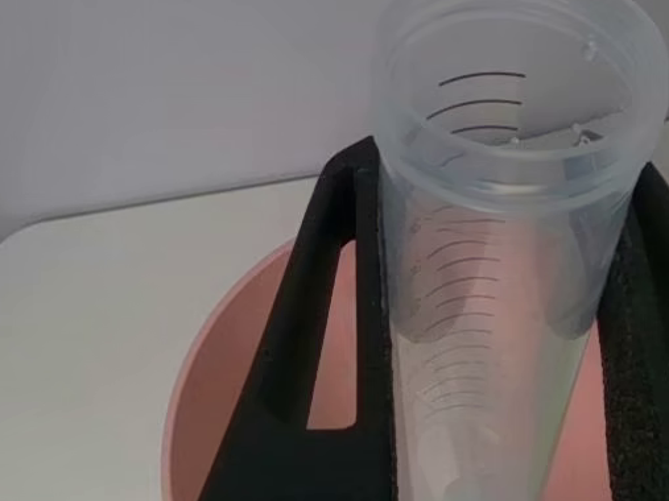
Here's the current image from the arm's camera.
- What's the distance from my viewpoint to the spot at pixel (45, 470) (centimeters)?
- I'd estimate 33.6 centimeters.
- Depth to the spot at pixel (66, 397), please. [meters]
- It's roughly 0.348 meters from the lens.
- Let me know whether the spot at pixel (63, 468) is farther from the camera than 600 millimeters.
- nope
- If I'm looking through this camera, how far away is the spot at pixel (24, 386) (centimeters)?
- The spot at pixel (24, 386) sits about 35.3 centimeters away.
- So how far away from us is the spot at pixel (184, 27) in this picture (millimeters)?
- Around 284 millimeters.
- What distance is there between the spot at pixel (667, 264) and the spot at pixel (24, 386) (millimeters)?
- It's about 305 millimeters.
